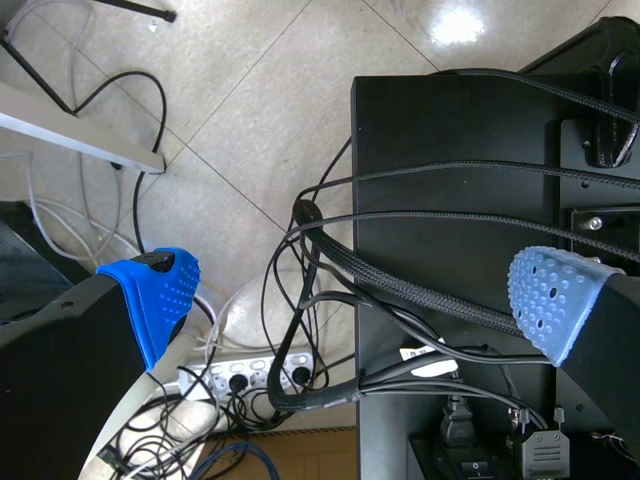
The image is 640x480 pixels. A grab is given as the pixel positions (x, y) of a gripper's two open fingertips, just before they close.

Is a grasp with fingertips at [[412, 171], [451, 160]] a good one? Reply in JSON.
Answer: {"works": false, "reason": "finger_hits_object"}

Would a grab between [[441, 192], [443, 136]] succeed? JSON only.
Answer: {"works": true}

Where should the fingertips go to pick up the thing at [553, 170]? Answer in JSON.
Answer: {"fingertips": [[454, 186], [458, 143]]}

